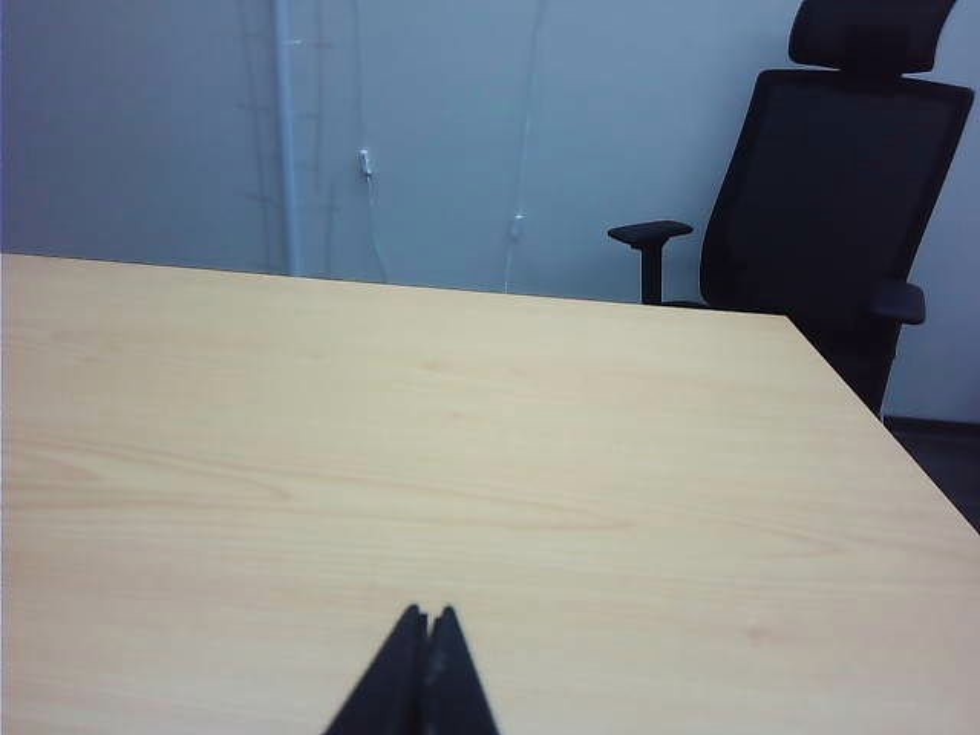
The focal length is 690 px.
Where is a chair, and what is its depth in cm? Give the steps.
Pixel: (835, 201)
Opposite edges: (731, 164), (931, 209)
Size in the image = √((931 − 731)² + (209 − 164)²) = 205 px
True size ≈ 43.8 cm
Depth = focal length × true size / size in the image = 690 × 43.8 / 205 = 147.4 cm
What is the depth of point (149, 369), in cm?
52.0
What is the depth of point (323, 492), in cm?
39.7
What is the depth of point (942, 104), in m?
1.298
